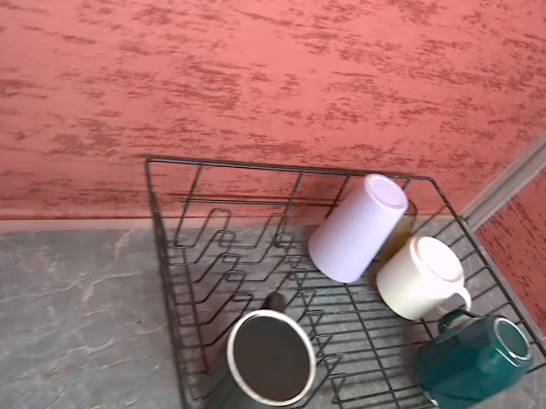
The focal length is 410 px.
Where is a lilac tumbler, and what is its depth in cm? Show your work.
Location: (346, 240)
Edges: (323, 273), (390, 179)
Apparent size = √((390 - 323)² + (273 - 179)²) = 115 px
Real size ≈ 14.5 cm
Depth = focal length × real size / apparent size = 410 × 14.5 / 115 = 51.7 cm
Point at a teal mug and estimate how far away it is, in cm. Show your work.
Location: (478, 356)
Edges: (418, 381), (519, 329)
Apparent size = √((519 - 418)² + (381 - 329)²) = 114 px
Real size ≈ 12.6 cm
Depth = focal length × real size / apparent size = 410 × 12.6 / 114 = 45.3 cm
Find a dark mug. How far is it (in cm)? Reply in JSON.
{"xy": [266, 363], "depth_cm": 34.7}
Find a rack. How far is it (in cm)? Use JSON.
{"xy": [238, 216], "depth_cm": 59.9}
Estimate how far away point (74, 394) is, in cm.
39.5
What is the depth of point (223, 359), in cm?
34.7
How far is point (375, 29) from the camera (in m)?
0.441
